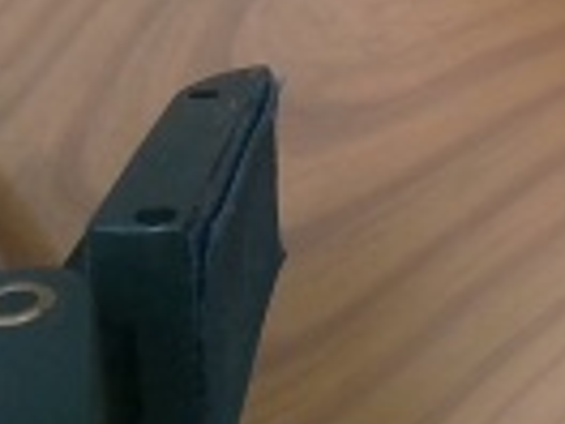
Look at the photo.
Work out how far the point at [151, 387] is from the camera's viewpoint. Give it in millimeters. 80 mm
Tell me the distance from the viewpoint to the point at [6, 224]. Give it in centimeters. 15.4 cm
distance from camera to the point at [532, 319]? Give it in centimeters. 15.7 cm
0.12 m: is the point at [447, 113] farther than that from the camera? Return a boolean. true
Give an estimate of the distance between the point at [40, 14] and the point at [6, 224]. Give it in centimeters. 3.6 cm
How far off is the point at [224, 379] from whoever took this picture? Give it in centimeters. 8.5 cm
